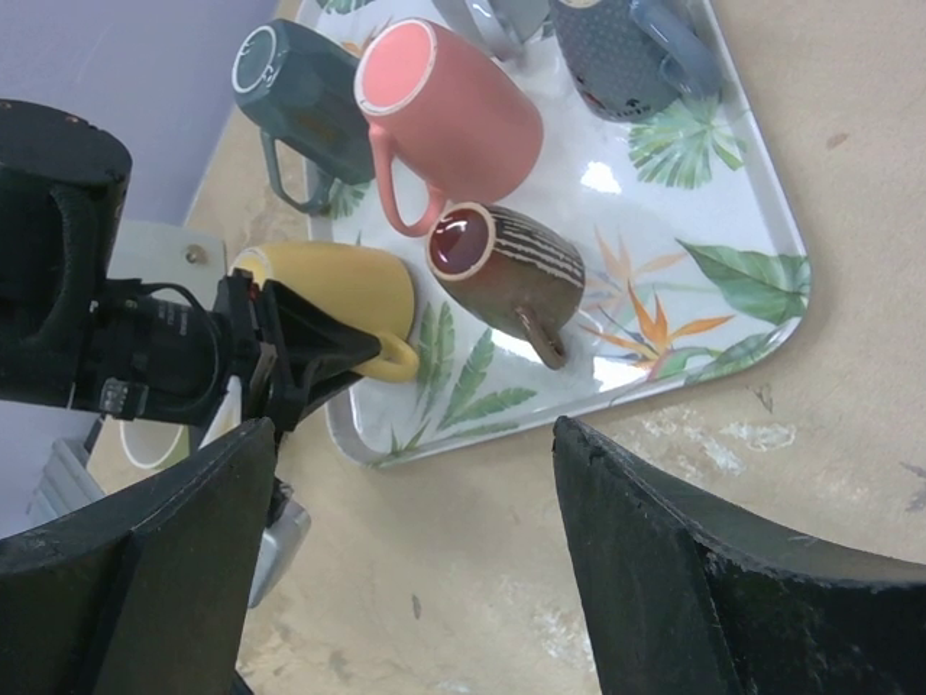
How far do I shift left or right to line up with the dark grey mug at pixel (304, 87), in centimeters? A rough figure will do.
left: 7
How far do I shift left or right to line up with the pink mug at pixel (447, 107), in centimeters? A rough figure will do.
right: 2
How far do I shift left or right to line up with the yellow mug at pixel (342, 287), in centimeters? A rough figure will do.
left: 4
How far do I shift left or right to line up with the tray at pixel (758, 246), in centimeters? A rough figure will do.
right: 18
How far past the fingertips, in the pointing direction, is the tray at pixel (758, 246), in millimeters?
172
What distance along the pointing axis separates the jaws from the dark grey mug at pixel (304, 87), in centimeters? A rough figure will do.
32
